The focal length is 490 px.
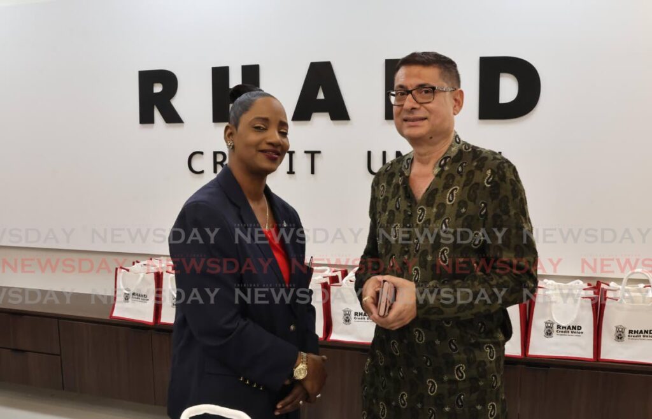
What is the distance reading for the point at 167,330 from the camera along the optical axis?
2805 mm

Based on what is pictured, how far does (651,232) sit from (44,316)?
3.51m

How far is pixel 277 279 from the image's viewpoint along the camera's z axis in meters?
1.42

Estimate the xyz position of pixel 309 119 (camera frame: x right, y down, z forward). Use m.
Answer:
(-0.10, -0.53, 2.88)

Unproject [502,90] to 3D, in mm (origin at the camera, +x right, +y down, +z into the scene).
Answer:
(937, -633, 2578)

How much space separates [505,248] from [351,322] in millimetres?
1342

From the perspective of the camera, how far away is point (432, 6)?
8.60 ft

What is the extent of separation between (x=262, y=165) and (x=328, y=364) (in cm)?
145

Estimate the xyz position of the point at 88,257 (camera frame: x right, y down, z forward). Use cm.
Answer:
(-169, 34, 347)

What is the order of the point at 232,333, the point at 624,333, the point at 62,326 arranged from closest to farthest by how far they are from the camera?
the point at 232,333 < the point at 624,333 < the point at 62,326

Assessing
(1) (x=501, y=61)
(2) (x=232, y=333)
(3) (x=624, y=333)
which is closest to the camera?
(2) (x=232, y=333)

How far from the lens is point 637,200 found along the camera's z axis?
2.45 m

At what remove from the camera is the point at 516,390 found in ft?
7.55

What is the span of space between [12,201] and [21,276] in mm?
604

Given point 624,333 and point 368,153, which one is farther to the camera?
point 368,153

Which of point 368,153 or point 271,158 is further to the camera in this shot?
point 368,153

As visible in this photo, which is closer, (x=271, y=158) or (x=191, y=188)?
(x=271, y=158)

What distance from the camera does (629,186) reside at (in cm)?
245

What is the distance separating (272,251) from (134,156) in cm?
213

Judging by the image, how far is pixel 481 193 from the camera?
131cm

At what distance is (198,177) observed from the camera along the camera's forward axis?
3111 millimetres

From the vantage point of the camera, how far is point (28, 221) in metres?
3.51

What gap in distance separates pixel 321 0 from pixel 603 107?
160 cm
